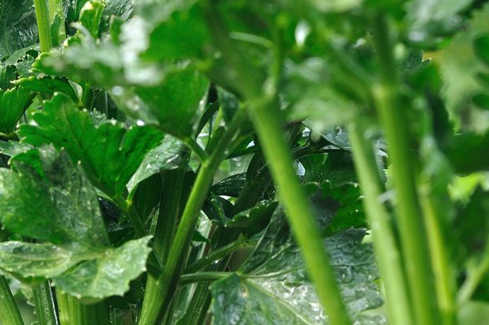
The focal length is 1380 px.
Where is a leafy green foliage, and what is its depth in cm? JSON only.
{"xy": [294, 299], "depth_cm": 74.6}
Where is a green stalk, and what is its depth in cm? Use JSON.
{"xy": [290, 199], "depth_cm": 64.8}
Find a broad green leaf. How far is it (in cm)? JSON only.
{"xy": [55, 265], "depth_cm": 73.3}
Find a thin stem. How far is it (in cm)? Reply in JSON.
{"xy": [410, 229], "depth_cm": 63.2}
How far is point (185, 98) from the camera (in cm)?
70.1
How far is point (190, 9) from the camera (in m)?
0.648
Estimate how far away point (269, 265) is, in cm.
75.3
